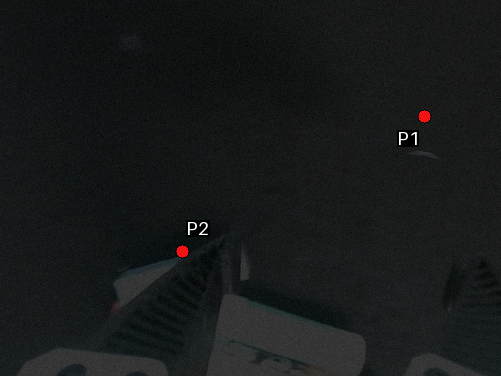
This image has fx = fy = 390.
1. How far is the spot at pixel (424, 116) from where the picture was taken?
0.188 m
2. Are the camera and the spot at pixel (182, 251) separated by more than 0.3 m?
Nope
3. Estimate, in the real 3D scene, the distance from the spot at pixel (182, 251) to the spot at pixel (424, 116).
0.140 m
